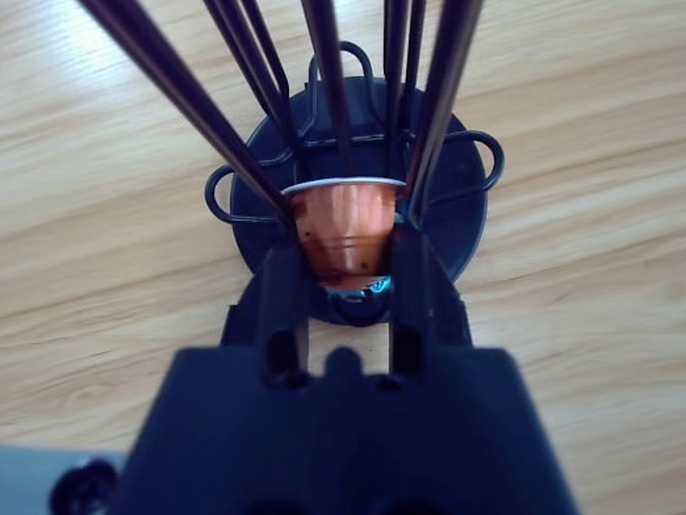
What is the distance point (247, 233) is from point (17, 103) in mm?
145

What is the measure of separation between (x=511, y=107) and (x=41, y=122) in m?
0.23

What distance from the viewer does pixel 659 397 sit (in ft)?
0.49

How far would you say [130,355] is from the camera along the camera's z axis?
170 millimetres

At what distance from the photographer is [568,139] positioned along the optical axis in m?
0.17

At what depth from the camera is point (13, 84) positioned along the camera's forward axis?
0.653 feet

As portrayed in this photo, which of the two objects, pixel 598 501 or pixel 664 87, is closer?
pixel 598 501

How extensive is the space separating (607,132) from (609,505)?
0.15 metres

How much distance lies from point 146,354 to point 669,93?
25.9cm

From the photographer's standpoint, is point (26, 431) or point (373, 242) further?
point (26, 431)

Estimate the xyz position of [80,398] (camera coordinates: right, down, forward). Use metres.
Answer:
(-0.113, 0.061, 0.168)

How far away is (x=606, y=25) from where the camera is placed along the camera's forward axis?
0.588 feet

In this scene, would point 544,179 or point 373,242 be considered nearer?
point 373,242

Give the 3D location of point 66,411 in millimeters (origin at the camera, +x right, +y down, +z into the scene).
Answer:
(-120, 67, 168)

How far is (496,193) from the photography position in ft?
0.56

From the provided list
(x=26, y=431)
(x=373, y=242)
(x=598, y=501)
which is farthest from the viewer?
(x=26, y=431)

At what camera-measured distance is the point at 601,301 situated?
15.9 centimetres

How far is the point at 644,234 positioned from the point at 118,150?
0.784 feet

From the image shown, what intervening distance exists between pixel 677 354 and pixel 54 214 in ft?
0.91

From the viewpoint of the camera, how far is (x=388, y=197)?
3.58 inches

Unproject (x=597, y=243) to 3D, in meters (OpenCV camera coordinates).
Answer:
(0.107, -0.006, 0.163)

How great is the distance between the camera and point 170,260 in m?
0.18

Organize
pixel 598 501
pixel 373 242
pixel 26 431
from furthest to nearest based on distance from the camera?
pixel 26 431 → pixel 598 501 → pixel 373 242
